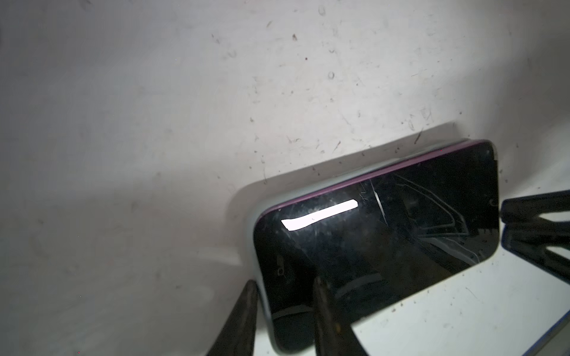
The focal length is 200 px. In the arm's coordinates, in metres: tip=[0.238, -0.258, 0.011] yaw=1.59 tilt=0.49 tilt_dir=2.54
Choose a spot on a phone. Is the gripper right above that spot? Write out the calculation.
Phone: pixel (386, 230)
Spot straight below the gripper: (281, 289)
Gap right in the image: about 0.054 m
Gap up in the image: about 0.023 m
Image right, in the arm's axes = (cos(yaw), sin(yaw)) = (cos(1.59), sin(1.59)) = (-0.019, 1.000)
Image up, in the arm's axes = (-sin(yaw), cos(yaw)) = (-1.000, -0.019)
Move = gap right * image right + gap up * image up = 0.054 * (-0.019, 1.000) + 0.023 * (-1.000, -0.019) = (-0.024, 0.054) m
New position = tip + move = (0.238, -0.258) + (-0.024, 0.054) = (0.214, -0.204) m
Length of the move = sqrt((-0.024)^2 + 0.054^2) = 0.059 m
Lined up (within 0.02 m)? 0.059 >= 0.02, so no
